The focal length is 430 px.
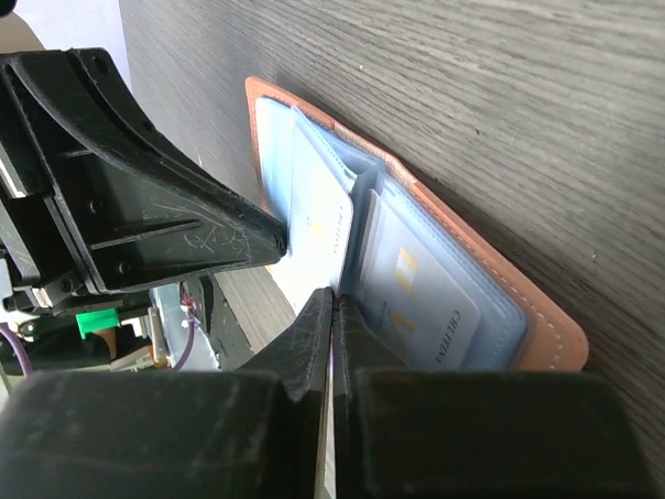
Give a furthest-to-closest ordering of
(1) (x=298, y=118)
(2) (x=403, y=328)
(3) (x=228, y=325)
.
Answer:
(3) (x=228, y=325) > (1) (x=298, y=118) > (2) (x=403, y=328)

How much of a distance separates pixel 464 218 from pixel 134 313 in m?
1.04

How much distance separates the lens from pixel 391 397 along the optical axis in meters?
0.03

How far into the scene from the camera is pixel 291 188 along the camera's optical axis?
0.17 meters

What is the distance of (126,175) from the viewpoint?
17.7cm

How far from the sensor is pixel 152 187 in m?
0.18

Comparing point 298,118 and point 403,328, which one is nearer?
point 403,328

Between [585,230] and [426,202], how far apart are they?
41mm

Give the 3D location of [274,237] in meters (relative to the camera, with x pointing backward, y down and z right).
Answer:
(-0.184, -0.005, -0.024)

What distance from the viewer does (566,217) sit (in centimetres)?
8.4

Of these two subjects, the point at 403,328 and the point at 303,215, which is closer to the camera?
the point at 403,328

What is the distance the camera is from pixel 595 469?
0.03 metres

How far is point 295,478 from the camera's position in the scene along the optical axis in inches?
2.37

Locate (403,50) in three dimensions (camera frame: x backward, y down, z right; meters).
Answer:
(-0.113, -0.053, 0.019)

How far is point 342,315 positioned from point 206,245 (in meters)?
0.10

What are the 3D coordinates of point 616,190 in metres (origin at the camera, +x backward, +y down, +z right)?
(-0.074, -0.010, 0.050)

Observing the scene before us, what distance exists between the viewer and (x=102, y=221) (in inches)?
7.29

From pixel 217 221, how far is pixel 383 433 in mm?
162

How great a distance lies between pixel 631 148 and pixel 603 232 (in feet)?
0.05

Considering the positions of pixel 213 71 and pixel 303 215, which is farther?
pixel 213 71

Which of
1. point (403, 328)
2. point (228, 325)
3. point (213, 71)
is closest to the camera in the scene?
point (403, 328)

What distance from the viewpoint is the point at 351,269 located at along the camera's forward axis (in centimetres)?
14.3

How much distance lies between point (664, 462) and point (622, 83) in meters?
0.07
